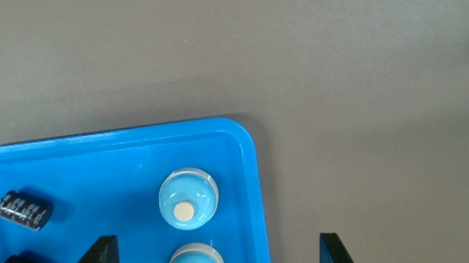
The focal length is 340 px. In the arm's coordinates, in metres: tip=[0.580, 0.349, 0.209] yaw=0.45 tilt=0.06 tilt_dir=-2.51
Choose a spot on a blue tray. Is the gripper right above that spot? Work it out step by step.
Blue tray: pixel (101, 178)
Spot straight below the gripper: (238, 153)
Error right in the image: about -0.153 m
Error up in the image: about -0.035 m
Image right, in the arm's axes = (cos(yaw), sin(yaw)) = (cos(0.45), sin(0.45)) = (0.900, 0.435)
Image up, in the arm's axes = (-sin(yaw), cos(yaw)) = (-0.435, 0.900)
Move = error right * image right + error up * image up = -0.153 * (0.900, 0.435) + (-0.035) * (-0.435, 0.900) = (-0.122, -0.098) m
Goal = tip + move = (0.580, 0.349) + (-0.122, -0.098) = (0.458, 0.251) m
Distance to move = sqrt((-0.122)^2 + (-0.098)^2) = 0.156 m
Lined up (within 0.02 m)? 0.156 >= 0.02, so no
